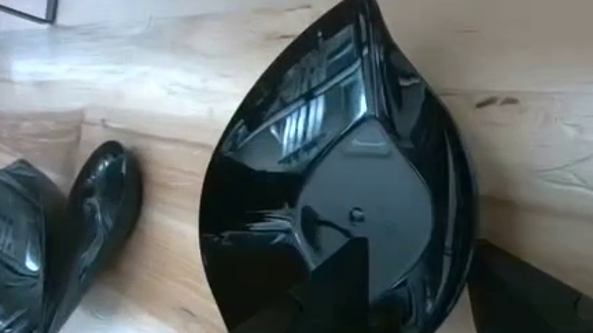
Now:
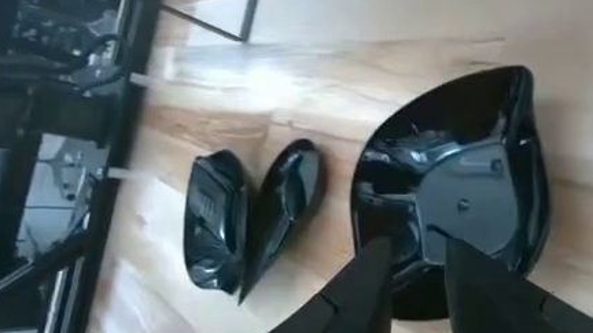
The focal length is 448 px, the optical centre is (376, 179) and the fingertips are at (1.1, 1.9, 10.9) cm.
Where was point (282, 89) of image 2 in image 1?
[92, 81]
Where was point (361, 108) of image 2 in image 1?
[176, 100]
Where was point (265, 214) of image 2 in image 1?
[70, 238]
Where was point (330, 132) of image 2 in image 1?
[144, 130]
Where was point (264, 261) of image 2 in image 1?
[72, 295]
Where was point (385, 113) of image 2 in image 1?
[201, 102]
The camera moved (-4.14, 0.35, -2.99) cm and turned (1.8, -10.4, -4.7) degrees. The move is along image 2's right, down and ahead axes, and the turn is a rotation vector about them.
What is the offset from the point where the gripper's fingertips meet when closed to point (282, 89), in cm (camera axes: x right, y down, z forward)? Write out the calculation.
Same point in image 1: (92, 81)
Lens distortion: small
Without the rotation = (92, 81) rotated by (-1.8, 10.4, 4.7) degrees = (204, 86)
Shift in x = 204 - 282 = -78 px
Pixels from centre = 204 - 376 = -172 px
Depth = (focal length * move right - pixels from centre * move ahead) / shift = (448 * (-4.14) - (-172) * (-2.99)) / (-78) = (-1854.72 - 514.28) / (-78) = -2369 / (-78) = 30.4 cm
Right of the camera = (x - centre x) * depth / focal length = (282 - 376) * 30.4 / 448 = -6.4 cm
Down from the camera = (y - centre y) * depth / focal length = (89 - 179) * 30.4 / 448 = -6.1 cm
From the fingertips = (right, down, depth) - fingertips = (-6.4, -6.1, 30.4) - (1.1, 1.9, 10.9) = (-7.5, -8.0, 19.5) cm
Between the fingers? no
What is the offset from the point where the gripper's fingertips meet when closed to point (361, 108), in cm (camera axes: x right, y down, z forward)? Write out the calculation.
Same point in image 1: (176, 100)
Lens distortion: small
Without the rotation = (176, 100) rotated by (-1.8, 10.4, 4.7) degrees = (274, 107)
Shift in x = 274 - 361 = -87 px
Pixels from centre = 274 - 376 = -102 px
Depth = (focal length * move right - pixels from centre * move ahead) / shift = (448 * (-4.14) - (-102) * (-2.99)) / (-87) = (-1854.72 - 304.98) / (-87) = -2159.7 / (-87) = 24.8 cm
Right of the camera = (x - centre x) * depth / focal length = (361 - 376) * 24.8 / 448 = -0.8 cm
Down from the camera = (y - centre y) * depth / focal length = (108 - 179) * 24.8 / 448 = -3.9 cm
From the fingertips = (right, down, depth) - fingertips = (-0.8, -3.9, 24.8) - (1.1, 1.9, 10.9) = (-1.9, -5.8, 13.9) cm
Between the fingers? no
